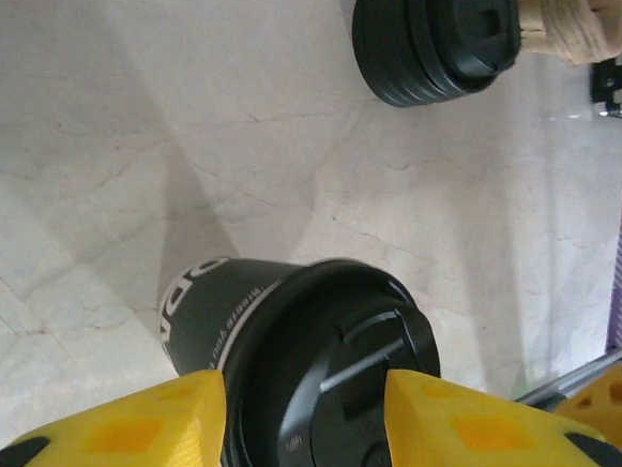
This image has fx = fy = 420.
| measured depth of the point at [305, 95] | 0.25 metres |
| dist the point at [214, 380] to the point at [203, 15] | 0.19 metres |
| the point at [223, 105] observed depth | 0.22 metres |
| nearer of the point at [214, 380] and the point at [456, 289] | the point at [214, 380] |
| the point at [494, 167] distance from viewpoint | 0.38 metres |
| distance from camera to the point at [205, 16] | 0.21 metres |
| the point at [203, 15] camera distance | 0.21 metres |
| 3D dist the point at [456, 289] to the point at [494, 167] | 0.12 metres |
